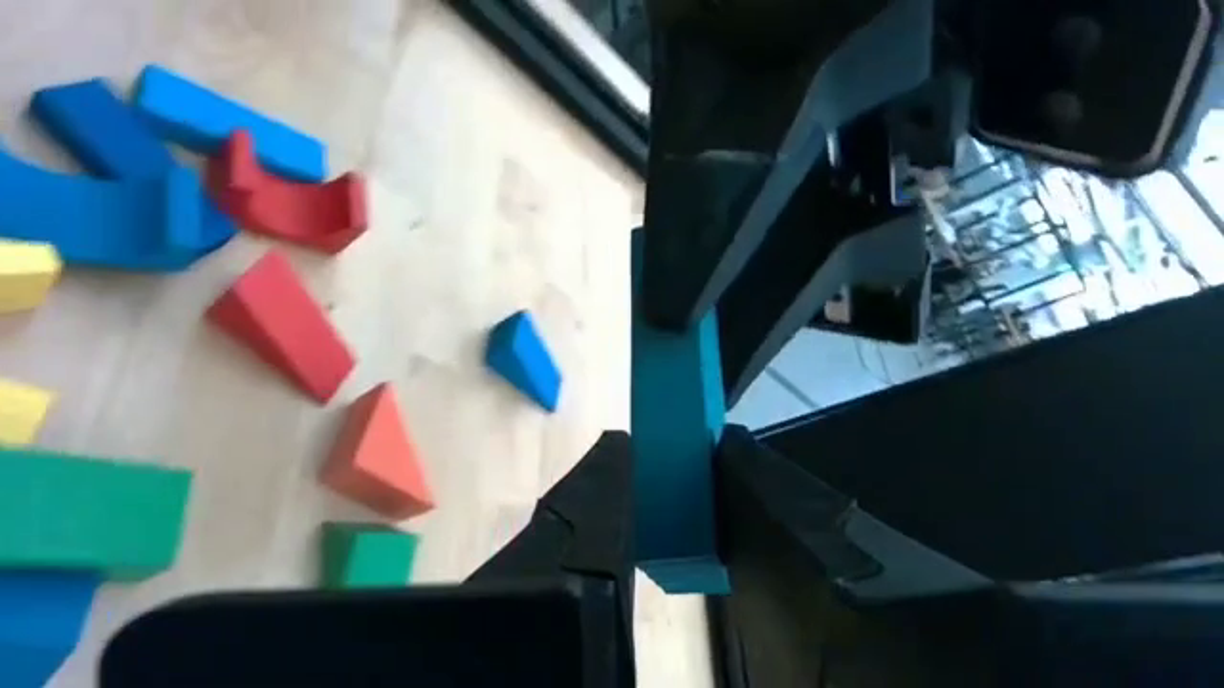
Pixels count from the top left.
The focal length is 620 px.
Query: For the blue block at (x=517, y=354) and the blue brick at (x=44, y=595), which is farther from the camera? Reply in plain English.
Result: The blue block lies farther out.
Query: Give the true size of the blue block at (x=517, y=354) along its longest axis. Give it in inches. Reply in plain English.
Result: I make the blue block at (x=517, y=354) about 2.1 in.
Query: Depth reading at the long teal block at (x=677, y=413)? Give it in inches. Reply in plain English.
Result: It's roughly 4.1 in from the lens.
